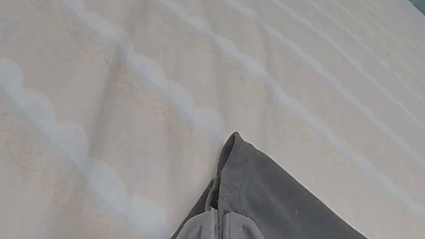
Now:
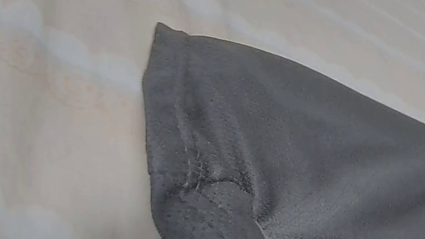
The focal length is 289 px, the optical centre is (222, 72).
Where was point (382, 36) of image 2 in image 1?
[411, 190]
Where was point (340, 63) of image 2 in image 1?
[358, 226]
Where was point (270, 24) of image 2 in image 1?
[302, 178]
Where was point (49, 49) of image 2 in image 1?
[90, 183]
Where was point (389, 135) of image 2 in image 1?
out of view
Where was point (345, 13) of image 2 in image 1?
[381, 162]
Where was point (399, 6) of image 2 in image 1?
out of view
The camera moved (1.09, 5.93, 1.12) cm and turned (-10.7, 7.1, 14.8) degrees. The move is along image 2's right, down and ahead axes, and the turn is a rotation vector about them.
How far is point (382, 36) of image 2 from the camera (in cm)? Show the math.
In image 1: (411, 190)
Lens distortion: too large to triangulate
Estimated depth: about 27.6 cm
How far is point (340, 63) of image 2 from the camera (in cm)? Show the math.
In image 1: (358, 226)
Lens distortion: too large to triangulate
Estimated depth: about 21.3 cm
